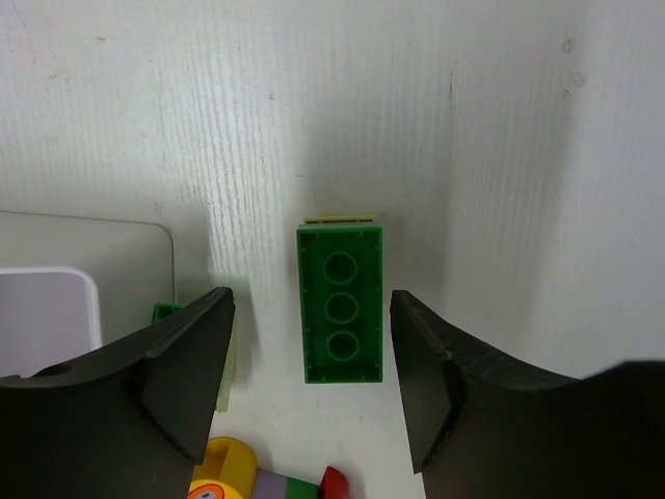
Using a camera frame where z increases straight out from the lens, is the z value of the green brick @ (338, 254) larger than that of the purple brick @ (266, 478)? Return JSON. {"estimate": "no"}
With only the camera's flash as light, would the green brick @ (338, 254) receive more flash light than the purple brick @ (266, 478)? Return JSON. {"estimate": "yes"}
